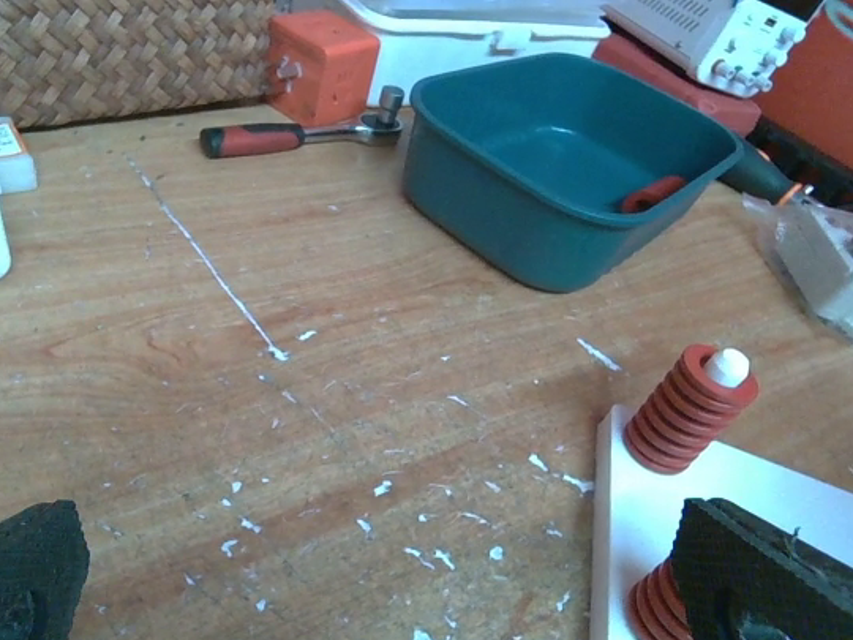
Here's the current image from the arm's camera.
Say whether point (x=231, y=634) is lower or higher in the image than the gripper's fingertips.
lower

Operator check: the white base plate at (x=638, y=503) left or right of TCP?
right

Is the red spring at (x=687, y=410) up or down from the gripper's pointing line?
down

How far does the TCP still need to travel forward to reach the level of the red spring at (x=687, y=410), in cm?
12.9

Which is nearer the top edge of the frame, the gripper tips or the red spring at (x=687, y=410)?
the red spring at (x=687, y=410)

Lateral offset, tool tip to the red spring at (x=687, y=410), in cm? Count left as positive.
-12.1

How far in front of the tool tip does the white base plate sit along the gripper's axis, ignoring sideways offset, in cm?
12.0

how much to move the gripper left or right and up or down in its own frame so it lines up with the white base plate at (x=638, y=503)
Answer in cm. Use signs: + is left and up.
-10.5, -10.4

